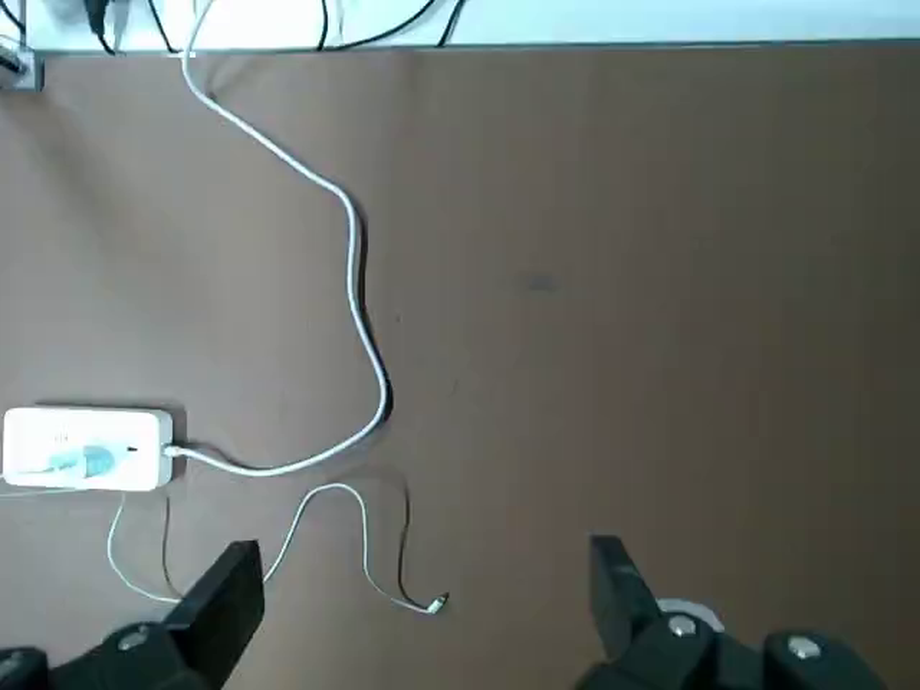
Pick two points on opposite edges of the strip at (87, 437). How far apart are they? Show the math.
True span ≈ 9.4 cm
Edges: (86, 490), (88, 406)
Span in the image = √((88 − 86)² + (490 − 406)²) = 84 px
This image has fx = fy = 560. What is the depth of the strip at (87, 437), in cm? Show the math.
Distance = focal length × true span ÷ span in the image = 560 × 9.4 ÷ 84 = 62.7 cm
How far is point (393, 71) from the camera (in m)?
0.622
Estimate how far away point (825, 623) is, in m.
0.604
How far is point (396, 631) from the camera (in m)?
0.631
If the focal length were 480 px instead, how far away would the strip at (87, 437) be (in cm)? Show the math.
Distance = focal length × true span ÷ span in the image = 480 × 9.4 ÷ 84 = 53.7 cm
